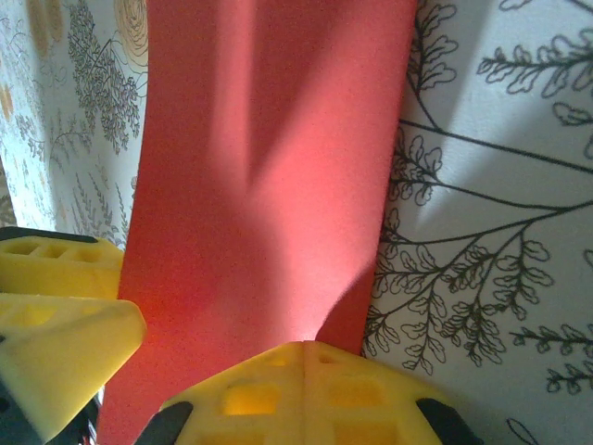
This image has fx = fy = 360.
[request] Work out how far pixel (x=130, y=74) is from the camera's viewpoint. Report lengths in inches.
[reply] 5.4 in.
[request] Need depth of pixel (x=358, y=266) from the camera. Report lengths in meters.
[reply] 0.075 m.
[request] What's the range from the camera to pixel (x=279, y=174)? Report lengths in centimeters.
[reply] 8.5 cm.
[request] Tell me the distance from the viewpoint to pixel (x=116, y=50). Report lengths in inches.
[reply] 5.6 in.
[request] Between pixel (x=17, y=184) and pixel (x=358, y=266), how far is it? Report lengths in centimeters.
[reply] 51.0 cm.
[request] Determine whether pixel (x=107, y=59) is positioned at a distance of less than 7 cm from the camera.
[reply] No.
